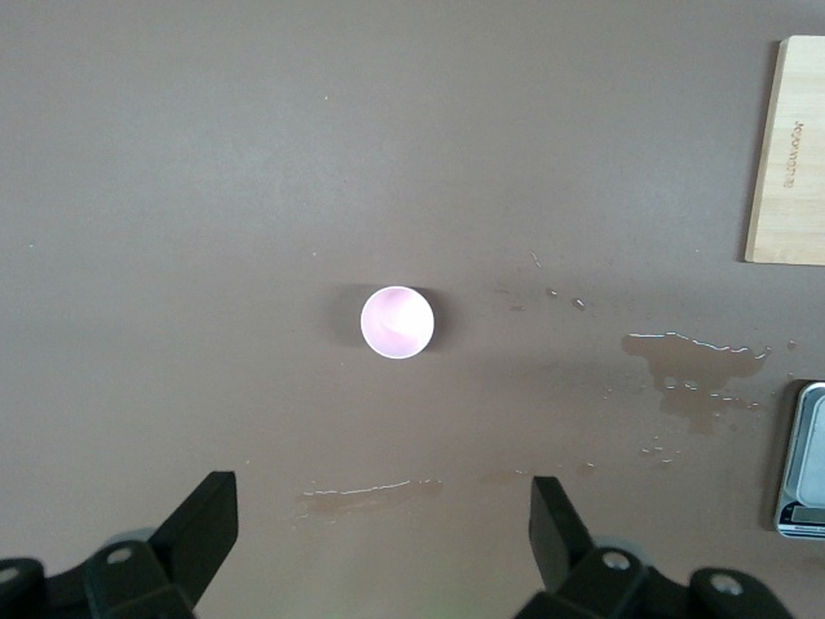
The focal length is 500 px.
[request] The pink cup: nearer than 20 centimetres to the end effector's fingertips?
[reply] no
